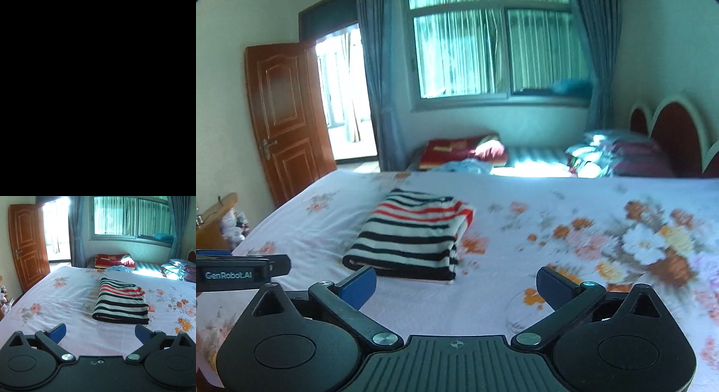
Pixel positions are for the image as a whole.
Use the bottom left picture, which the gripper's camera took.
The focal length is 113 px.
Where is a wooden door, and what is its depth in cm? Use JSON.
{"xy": [28, 245], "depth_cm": 172.9}
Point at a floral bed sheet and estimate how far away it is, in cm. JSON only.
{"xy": [58, 301], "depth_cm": 51.3}
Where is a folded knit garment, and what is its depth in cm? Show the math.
Position in the image: (121, 304)
Edges: (98, 298), (148, 310)
Size in the image = √((148 − 98)² + (310 − 298)²) = 51 px
Actual size ≈ 21.0 cm
Depth = focal length × actual size ÷ size in the image = 113 × 21.0 ÷ 51 = 46.5 cm
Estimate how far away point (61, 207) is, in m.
2.579
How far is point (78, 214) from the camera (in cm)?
151.9
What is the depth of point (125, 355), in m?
0.315
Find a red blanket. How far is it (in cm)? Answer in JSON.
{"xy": [113, 261], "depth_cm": 170.4}
